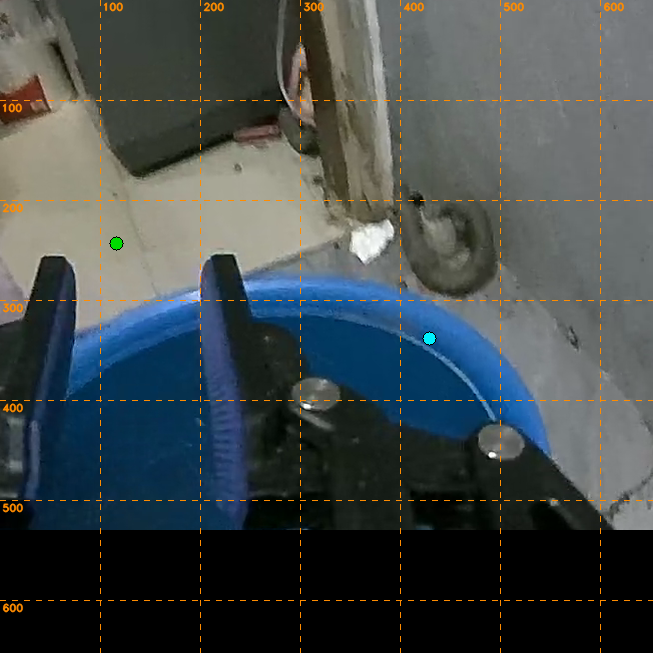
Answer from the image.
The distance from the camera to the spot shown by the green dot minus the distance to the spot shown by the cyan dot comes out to 76.0 cm.
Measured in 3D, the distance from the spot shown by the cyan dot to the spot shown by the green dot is 87.6 cm.
